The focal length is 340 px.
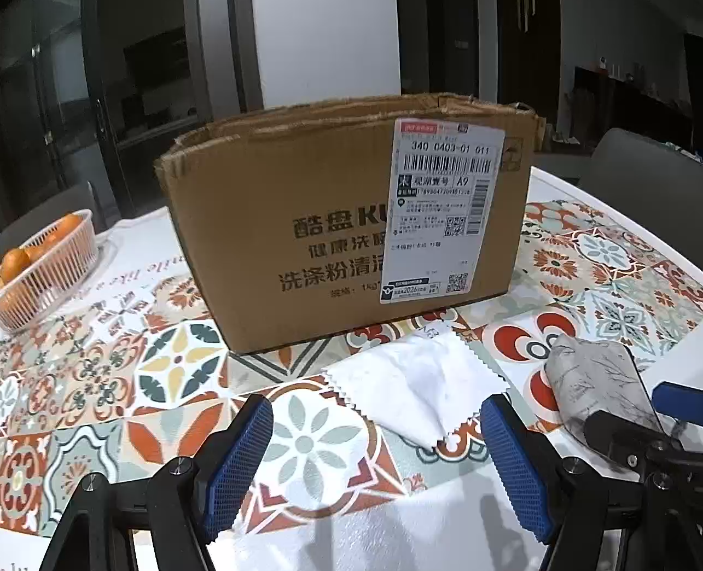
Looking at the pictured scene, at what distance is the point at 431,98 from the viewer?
0.295 m

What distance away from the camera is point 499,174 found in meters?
0.199

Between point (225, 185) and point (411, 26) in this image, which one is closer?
point (225, 185)

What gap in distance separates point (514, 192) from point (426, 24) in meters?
3.725

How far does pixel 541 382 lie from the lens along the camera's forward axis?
0.632 feet

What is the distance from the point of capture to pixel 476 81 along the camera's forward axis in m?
2.331

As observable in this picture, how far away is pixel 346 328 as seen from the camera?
247mm

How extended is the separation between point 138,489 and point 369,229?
0.582 ft

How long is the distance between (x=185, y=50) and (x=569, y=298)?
3.763 meters

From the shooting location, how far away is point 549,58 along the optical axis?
193.2 centimetres

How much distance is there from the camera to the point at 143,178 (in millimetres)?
2802

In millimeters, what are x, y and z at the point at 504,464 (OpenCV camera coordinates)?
(45, 53, 83)

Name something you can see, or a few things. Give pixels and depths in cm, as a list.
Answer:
- glossy paper shipping label [443,211]: 20.7 cm

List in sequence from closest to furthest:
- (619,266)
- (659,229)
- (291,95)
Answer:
(619,266)
(659,229)
(291,95)

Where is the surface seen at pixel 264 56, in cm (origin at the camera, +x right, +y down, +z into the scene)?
(-36.4, -92.6, 109.7)

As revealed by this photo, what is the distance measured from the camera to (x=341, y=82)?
123.4 centimetres

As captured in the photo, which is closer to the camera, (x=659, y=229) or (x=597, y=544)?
(x=597, y=544)

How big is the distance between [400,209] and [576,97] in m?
2.929
